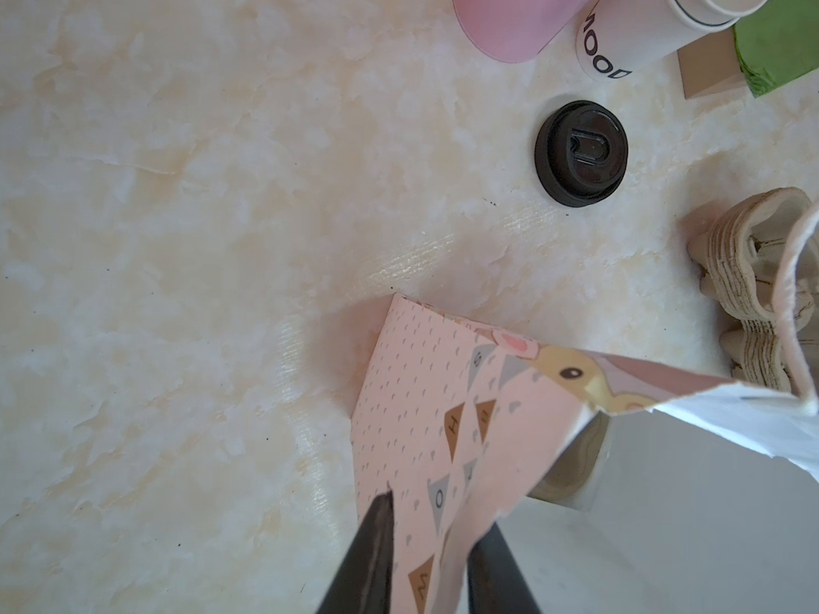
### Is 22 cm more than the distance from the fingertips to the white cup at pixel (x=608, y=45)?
No

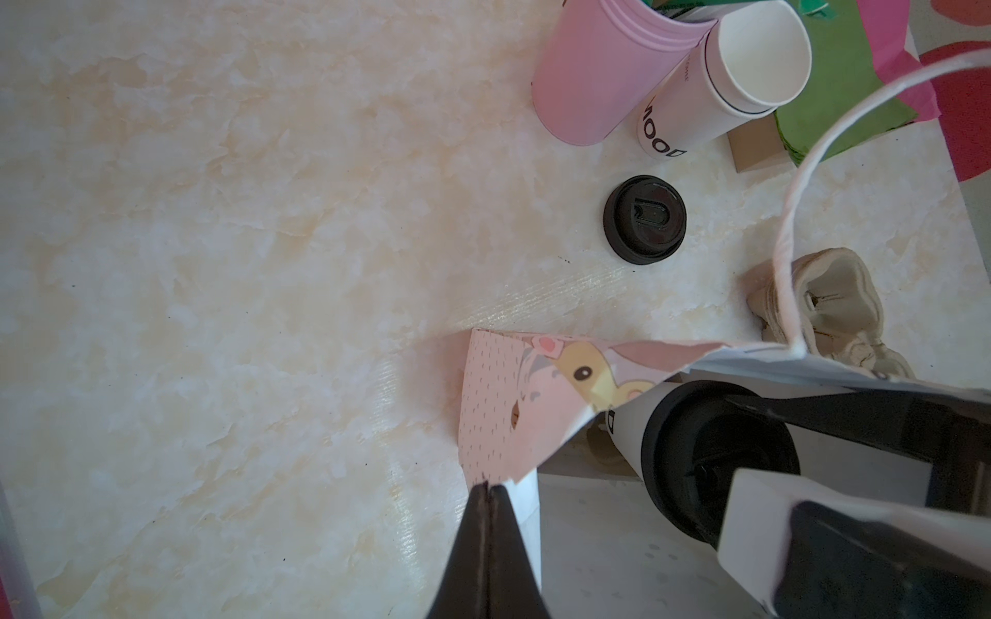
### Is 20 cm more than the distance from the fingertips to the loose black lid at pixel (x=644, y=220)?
No

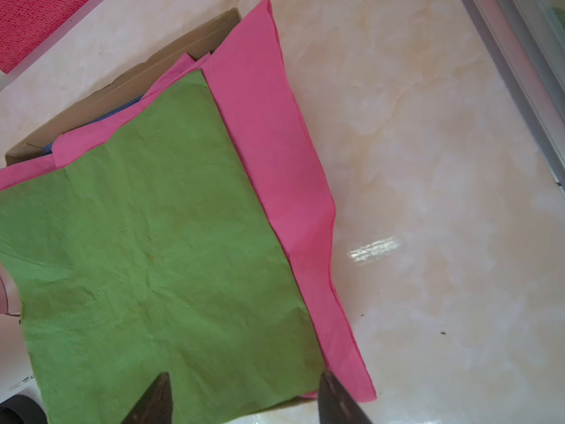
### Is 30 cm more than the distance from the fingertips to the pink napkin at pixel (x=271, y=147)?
Yes

